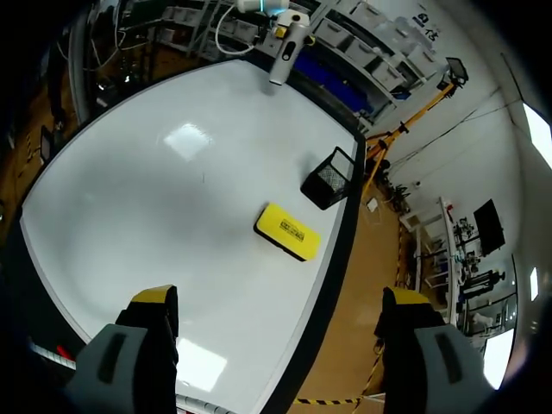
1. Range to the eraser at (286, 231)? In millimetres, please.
285
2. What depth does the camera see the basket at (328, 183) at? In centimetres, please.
33.0
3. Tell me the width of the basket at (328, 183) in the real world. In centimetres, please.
7.7
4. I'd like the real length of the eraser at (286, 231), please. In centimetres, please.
11.2
